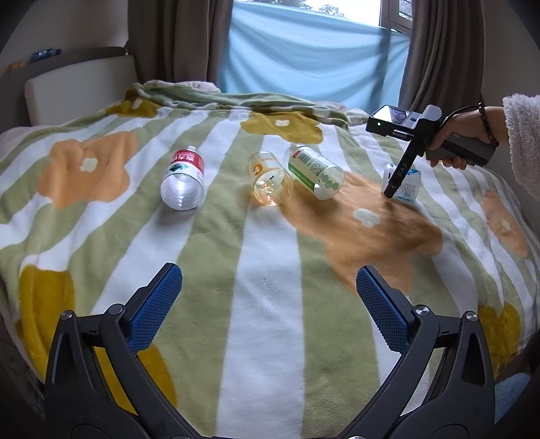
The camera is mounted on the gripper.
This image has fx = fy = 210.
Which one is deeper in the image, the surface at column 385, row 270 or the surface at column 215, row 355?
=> surface at column 385, row 270
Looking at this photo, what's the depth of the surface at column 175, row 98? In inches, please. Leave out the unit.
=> 25
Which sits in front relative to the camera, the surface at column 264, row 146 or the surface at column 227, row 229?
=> surface at column 227, row 229
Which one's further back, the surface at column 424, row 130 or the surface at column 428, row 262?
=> surface at column 428, row 262
